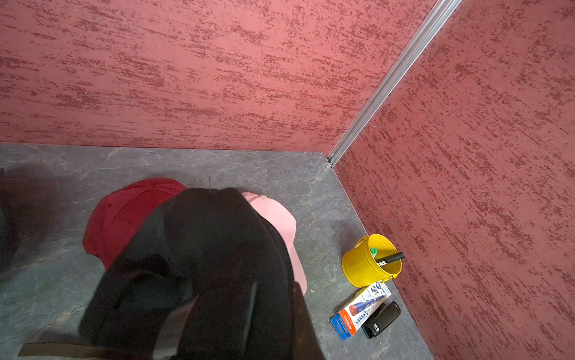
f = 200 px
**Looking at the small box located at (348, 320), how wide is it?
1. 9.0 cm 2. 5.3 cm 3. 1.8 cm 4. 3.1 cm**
2

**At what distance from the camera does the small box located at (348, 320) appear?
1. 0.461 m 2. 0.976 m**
1

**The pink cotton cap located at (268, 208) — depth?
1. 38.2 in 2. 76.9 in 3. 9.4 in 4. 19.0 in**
4

